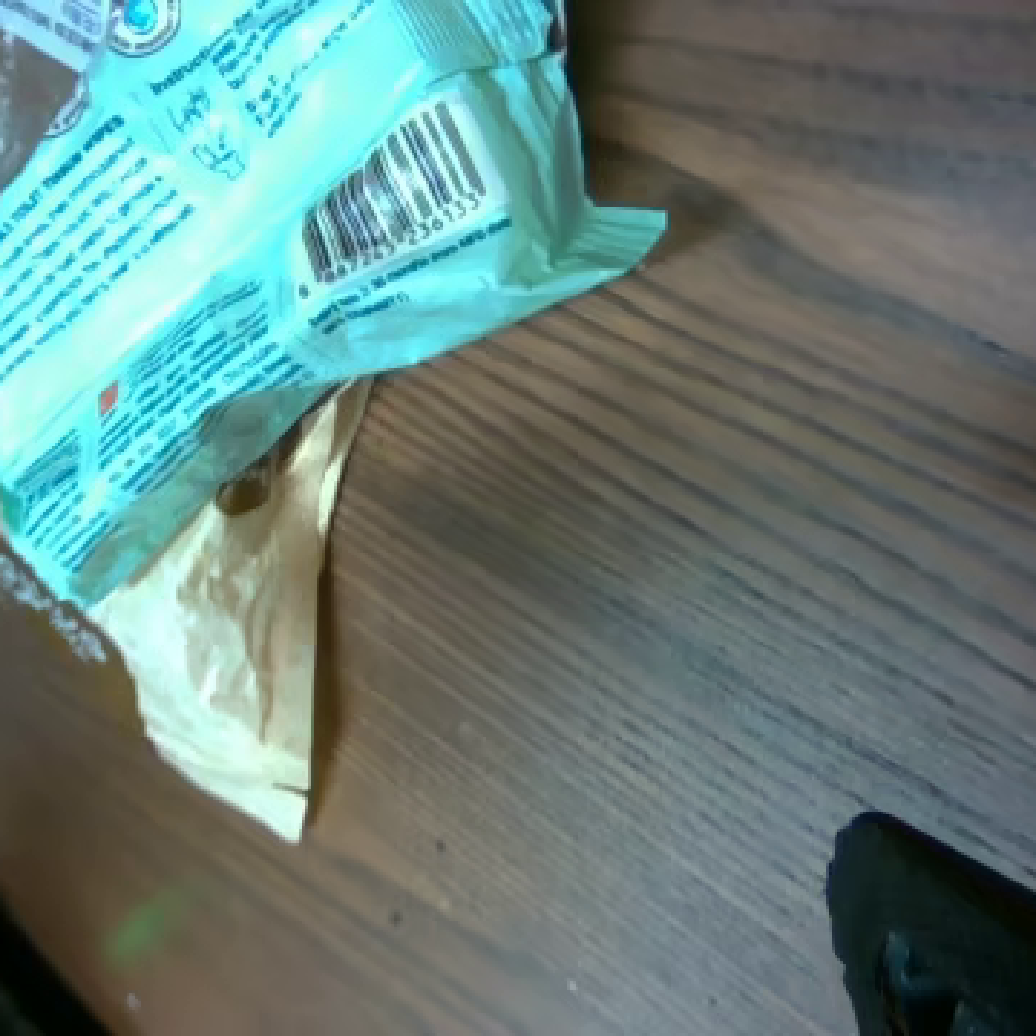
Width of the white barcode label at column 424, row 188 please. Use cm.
Somewhere near 1.3 centimetres.
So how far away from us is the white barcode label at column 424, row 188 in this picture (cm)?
That's 11.3 centimetres.
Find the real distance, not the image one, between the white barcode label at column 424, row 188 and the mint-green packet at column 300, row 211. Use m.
About 0.020 metres, straight-line.
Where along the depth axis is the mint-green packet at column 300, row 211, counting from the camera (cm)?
About 12.5 centimetres from the camera.
